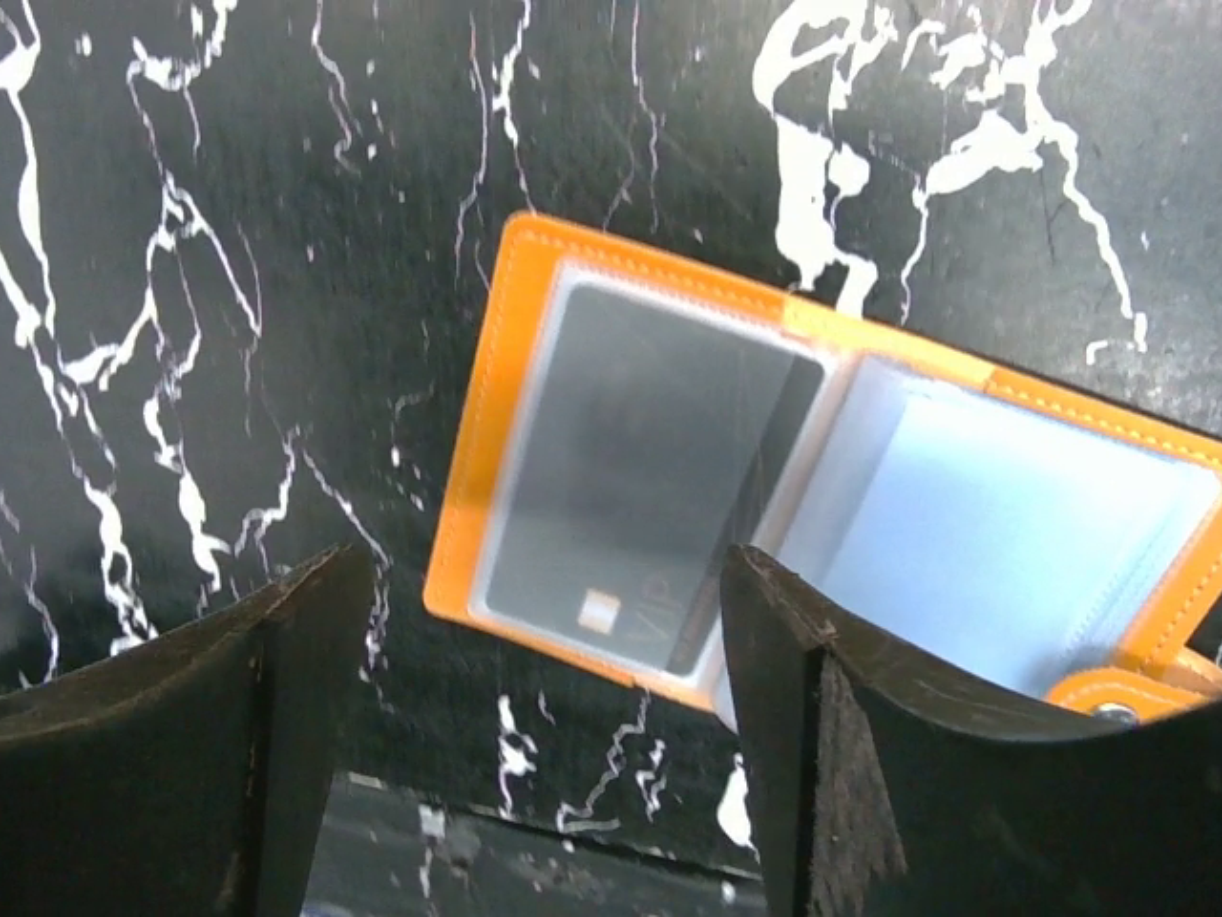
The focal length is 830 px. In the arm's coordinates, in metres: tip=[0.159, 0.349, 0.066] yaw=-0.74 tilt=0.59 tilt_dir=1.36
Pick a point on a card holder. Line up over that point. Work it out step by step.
Card holder: pixel (703, 419)
Where the gripper would land: (615, 468)
Gap right in the image ≈ 0.020 m
Gap up in the image ≈ 0.013 m
Image right, in the arm's axes = (cos(yaw), sin(yaw)) = (cos(-0.74), sin(-0.74)) = (0.738, -0.674)
Image up, in the arm's axes = (-sin(yaw), cos(yaw)) = (0.674, 0.738)
Move = gap right · image right + gap up · image up = 0.020 · (0.738, -0.674) + 0.013 · (0.674, 0.738) = (0.024, -0.004) m
Target = tip + move = (0.159, 0.349) + (0.024, -0.004) = (0.183, 0.345) m
Length of the move = √(0.024² + (-0.004)²) = 0.024 m
Lined up already (within 0.02 m)? 0.024 ≥ 0.02, so no
